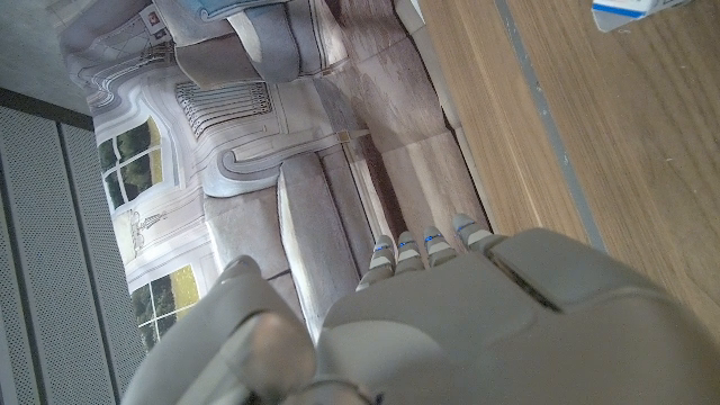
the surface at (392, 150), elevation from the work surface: 15.5 cm
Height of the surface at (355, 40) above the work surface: 15.5 cm
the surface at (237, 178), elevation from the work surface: 45.7 cm
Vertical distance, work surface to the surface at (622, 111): 0.0 cm
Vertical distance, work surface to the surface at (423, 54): 2.5 cm
